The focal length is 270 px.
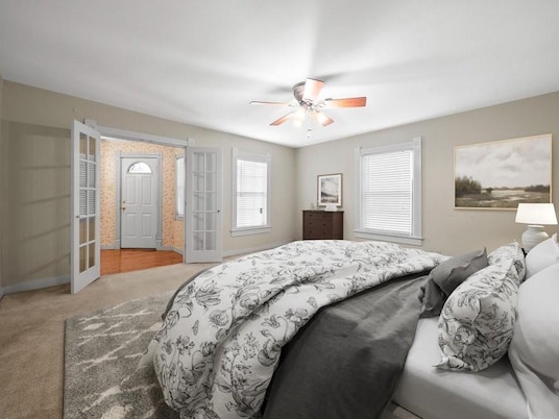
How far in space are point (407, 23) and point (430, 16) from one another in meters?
0.15

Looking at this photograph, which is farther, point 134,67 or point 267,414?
point 134,67

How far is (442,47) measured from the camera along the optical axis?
2281mm

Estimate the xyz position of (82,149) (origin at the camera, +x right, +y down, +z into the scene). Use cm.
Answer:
(-253, -78, 362)

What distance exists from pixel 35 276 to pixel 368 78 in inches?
180

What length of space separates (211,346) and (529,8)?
2.93m

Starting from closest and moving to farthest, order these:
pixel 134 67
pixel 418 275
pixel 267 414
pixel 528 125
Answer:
pixel 267 414 → pixel 418 275 → pixel 134 67 → pixel 528 125

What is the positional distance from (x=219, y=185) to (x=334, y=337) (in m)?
4.20

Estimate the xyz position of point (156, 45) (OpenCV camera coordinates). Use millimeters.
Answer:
(-1072, -1446, 2420)

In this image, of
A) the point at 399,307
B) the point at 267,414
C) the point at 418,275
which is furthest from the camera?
the point at 418,275

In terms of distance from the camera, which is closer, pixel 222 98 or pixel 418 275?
pixel 418 275

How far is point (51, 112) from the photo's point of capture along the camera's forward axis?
11.6 ft

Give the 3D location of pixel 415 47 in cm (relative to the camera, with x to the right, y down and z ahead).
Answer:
(118, -140, 229)

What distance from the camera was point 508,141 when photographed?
347cm

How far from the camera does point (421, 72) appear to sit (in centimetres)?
272

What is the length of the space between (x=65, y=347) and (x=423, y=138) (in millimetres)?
5006

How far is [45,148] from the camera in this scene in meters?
3.51

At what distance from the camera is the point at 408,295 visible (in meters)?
1.45

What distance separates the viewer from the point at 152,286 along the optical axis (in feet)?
11.8

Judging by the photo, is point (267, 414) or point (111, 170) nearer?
point (267, 414)

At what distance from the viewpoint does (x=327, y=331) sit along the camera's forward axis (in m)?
1.13

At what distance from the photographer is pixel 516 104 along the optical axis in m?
3.41

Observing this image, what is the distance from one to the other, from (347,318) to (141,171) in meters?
6.50
